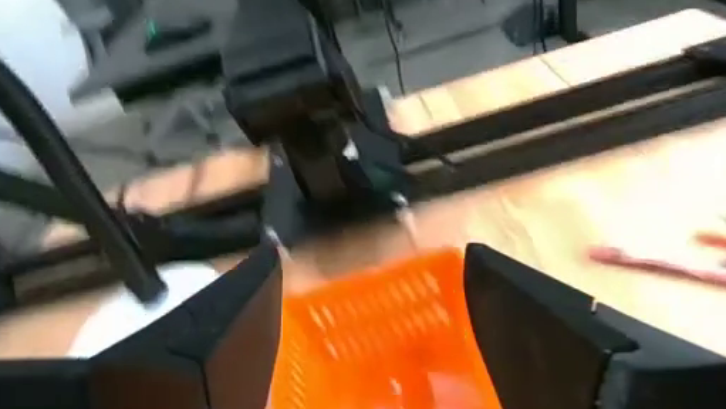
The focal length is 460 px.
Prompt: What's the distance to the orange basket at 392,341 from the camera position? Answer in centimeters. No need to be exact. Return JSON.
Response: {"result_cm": 29}

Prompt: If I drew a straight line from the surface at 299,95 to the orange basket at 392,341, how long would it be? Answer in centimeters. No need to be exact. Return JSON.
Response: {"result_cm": 17}

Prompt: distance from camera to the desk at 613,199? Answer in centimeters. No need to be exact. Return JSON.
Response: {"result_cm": 33}

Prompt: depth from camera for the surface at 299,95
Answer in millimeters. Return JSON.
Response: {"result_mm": 296}

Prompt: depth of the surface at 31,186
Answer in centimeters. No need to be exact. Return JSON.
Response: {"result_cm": 34}

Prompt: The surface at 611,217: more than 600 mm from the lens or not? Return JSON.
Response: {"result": false}

